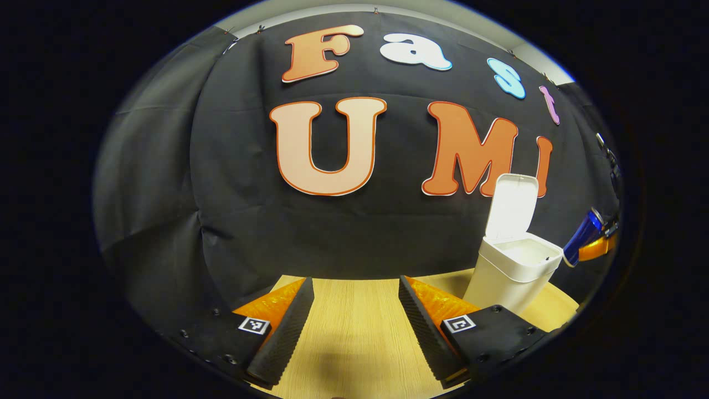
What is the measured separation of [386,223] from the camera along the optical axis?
0.524m

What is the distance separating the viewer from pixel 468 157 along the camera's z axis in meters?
0.429

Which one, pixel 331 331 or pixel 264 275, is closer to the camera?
pixel 331 331

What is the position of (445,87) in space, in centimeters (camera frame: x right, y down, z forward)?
(27.3, -39.5, 37.2)

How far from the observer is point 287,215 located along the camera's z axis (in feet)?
1.748

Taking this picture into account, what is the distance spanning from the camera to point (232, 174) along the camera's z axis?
439mm

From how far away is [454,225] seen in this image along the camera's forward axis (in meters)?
0.518

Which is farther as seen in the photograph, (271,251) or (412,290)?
(271,251)

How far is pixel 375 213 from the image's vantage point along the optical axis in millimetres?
514

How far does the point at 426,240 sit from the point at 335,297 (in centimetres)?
37.6

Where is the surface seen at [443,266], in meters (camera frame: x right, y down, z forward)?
(0.345, 0.279, 0.585)

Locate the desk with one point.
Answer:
[355, 344]

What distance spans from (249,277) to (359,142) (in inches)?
24.77

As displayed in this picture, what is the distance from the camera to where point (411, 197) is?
490 mm

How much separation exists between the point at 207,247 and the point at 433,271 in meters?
0.804

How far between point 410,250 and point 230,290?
65.7 cm

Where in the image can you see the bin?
(513,274)

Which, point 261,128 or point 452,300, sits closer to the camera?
point 452,300

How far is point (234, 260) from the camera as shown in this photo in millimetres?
466

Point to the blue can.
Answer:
[581,237]
